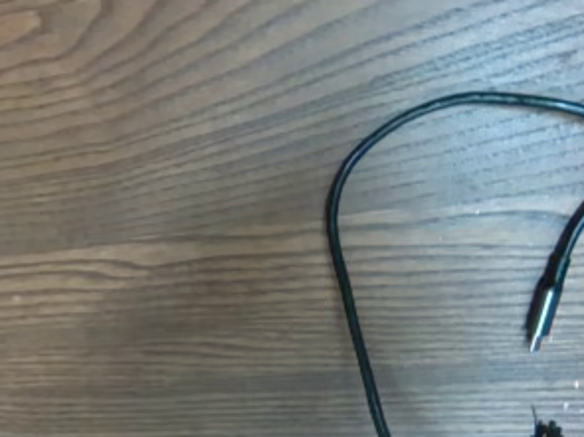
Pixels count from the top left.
Along the camera's viewing axis, pixel (50, 159) is 32 cm out.
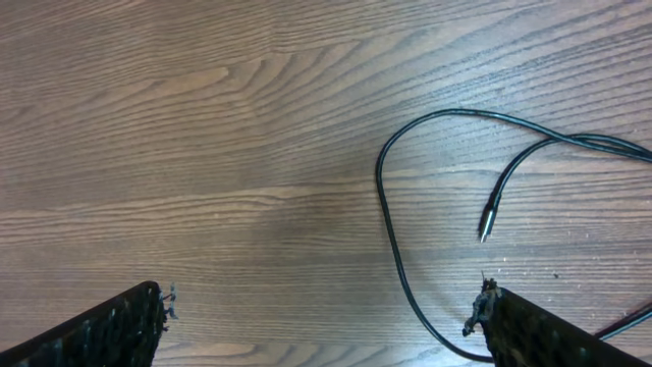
Along the camera's viewing axis, the wooden counter at (205, 122) is 33 cm out.
